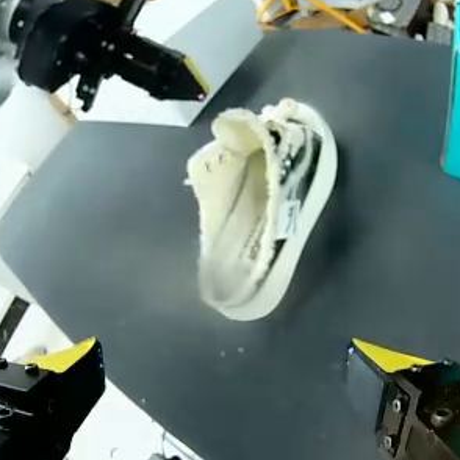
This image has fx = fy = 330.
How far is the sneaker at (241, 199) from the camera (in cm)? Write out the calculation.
Actual size ≈ 12.4 cm
Opposite edges: (189, 175), (310, 231)
Apparent size = √((310 − 189)² + (231 − 175)²) = 133 px
Distance from the camera = focal length × actual size ÷ apparent size = 330 × 12.4 ÷ 133 = 30.8 cm
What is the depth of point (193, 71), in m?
0.26
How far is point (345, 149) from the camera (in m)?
0.38
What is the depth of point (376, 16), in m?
1.35
